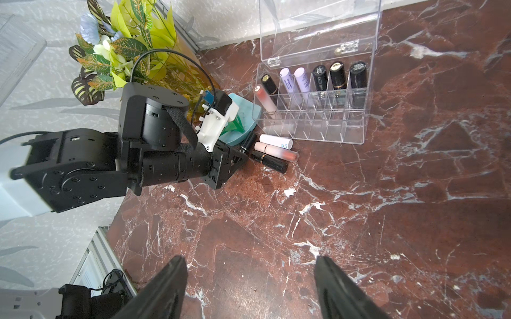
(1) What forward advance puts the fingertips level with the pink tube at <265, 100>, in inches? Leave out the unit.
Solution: 11.1
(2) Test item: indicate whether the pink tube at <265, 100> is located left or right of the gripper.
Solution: right
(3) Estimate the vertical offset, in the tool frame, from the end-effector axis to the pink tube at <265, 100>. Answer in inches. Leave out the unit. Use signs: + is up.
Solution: 1.2
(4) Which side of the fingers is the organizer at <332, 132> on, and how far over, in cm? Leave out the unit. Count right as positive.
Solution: 14.2
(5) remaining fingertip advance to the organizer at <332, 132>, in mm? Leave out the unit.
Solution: 240
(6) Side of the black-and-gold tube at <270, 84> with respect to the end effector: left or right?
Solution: right
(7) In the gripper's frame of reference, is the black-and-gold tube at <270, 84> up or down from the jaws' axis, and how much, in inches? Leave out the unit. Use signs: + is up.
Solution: 2.3
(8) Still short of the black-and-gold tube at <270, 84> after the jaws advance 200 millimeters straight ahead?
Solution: Yes.
